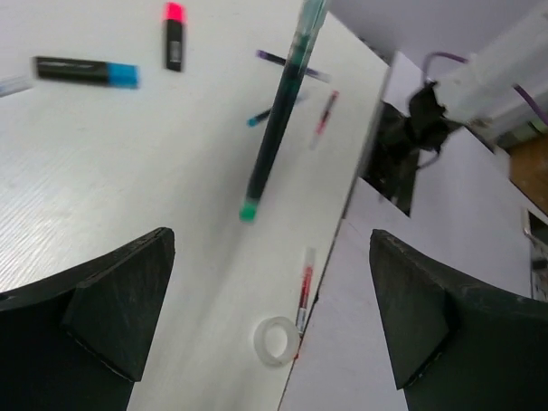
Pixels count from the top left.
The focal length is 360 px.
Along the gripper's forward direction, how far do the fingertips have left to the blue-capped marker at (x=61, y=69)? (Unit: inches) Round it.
Around 11 inches.
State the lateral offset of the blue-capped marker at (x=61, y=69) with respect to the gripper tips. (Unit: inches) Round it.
Left: 9 inches.
